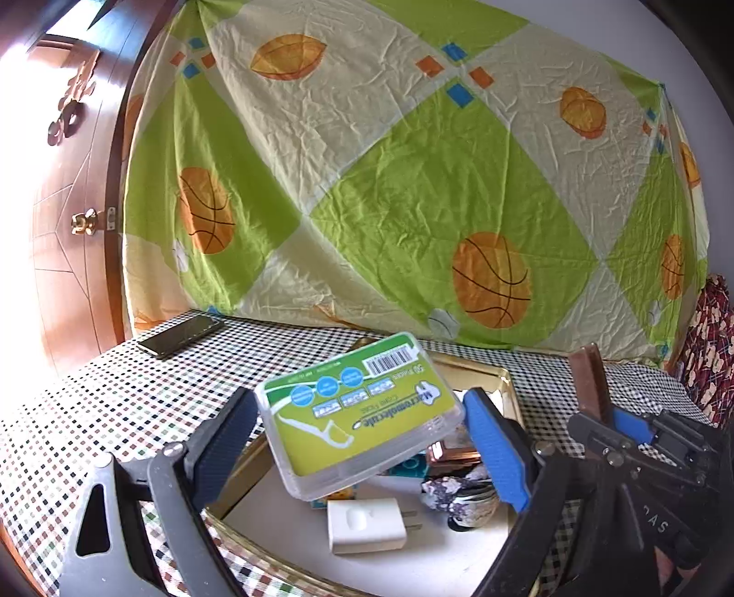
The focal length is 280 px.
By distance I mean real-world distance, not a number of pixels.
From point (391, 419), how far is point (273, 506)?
0.133m

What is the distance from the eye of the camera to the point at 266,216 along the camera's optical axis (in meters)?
0.434

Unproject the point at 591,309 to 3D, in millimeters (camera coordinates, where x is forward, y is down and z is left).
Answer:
(406, -8, -451)

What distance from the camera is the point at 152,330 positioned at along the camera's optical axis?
40.8cm

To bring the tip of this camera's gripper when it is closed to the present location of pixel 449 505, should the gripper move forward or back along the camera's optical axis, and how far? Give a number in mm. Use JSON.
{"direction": "forward", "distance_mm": 23}

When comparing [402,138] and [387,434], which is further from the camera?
[402,138]

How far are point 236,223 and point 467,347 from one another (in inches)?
18.35

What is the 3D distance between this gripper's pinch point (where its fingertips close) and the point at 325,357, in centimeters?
27.8

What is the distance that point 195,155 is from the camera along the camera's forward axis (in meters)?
0.386

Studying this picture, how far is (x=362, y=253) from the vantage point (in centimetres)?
43.7

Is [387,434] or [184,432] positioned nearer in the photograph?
[387,434]

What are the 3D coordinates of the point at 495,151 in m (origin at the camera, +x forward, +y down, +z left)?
(0.350, -0.255, -0.215)

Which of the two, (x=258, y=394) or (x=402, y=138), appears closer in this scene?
(x=258, y=394)

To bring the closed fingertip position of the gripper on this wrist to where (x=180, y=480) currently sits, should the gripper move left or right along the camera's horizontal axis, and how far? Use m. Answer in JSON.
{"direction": "left", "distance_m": 0.048}

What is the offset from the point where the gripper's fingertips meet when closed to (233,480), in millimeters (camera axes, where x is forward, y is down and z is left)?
(19, 76, 83)

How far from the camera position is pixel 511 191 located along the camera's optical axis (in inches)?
14.43

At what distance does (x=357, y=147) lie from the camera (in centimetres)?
37.3

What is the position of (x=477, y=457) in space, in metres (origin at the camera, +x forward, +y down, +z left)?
(0.178, 0.108, -0.090)

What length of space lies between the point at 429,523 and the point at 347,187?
42.4 cm

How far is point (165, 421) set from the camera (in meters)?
0.221

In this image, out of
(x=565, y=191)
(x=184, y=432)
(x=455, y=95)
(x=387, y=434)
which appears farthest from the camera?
(x=565, y=191)

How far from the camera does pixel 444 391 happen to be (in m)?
0.108

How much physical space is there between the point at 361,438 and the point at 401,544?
0.359 ft

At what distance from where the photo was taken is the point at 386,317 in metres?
0.486

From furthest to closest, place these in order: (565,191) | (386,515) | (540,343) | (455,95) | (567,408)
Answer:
(540,343), (565,191), (455,95), (567,408), (386,515)

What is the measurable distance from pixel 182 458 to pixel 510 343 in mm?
516

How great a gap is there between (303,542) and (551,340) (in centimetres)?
51.5
